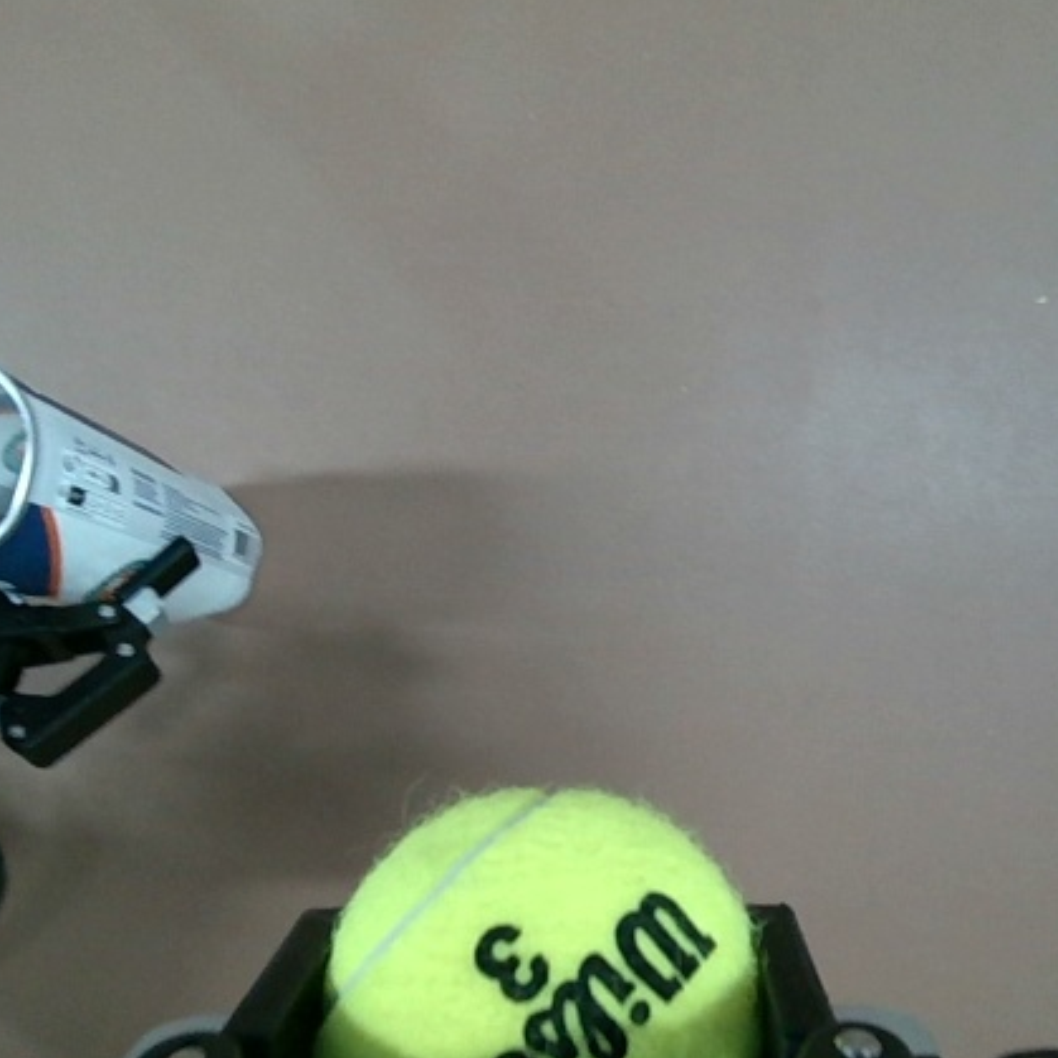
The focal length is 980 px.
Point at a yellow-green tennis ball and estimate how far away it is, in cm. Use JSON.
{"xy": [541, 1028], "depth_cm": 11.8}
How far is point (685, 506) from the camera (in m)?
0.503
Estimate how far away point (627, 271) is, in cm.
49.7
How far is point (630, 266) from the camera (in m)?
0.497
